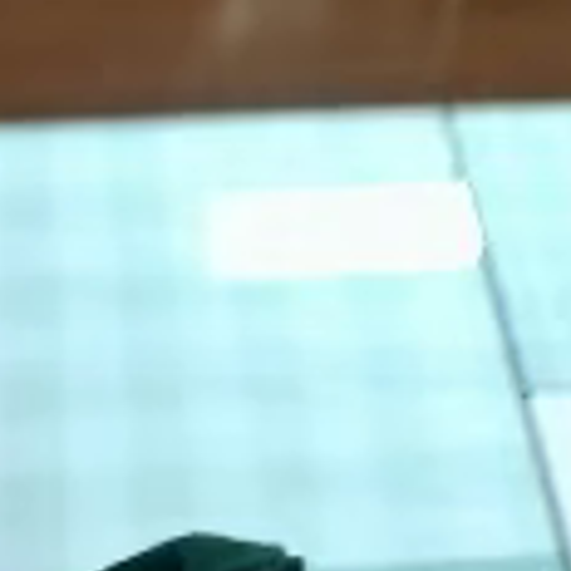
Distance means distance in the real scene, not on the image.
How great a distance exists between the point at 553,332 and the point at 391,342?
4.61 inches

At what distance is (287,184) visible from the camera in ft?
2.823

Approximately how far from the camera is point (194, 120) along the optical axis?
884 millimetres

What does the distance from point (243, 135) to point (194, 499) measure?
1.008 feet

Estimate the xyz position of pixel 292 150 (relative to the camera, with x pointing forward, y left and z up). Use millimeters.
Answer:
(878, -5, 103)

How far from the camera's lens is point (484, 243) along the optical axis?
2.790ft

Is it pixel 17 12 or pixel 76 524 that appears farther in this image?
pixel 17 12

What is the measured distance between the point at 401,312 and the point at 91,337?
219 millimetres

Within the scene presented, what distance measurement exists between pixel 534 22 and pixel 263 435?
45.6 centimetres

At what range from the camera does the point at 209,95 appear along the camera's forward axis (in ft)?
2.950

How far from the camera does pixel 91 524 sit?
2.258 ft

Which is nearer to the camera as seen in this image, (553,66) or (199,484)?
(199,484)

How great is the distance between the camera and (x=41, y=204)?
825 mm

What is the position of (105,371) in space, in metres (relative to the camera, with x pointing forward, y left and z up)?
(0.753, 0.121, -0.058)

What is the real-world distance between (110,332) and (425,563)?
26.1cm

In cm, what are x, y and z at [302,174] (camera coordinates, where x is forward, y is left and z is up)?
(86.6, -1.2, 8.3)

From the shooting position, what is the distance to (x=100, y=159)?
85.3 cm

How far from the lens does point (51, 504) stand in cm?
69.3

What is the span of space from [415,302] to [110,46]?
0.326m

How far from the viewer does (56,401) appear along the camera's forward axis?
735mm
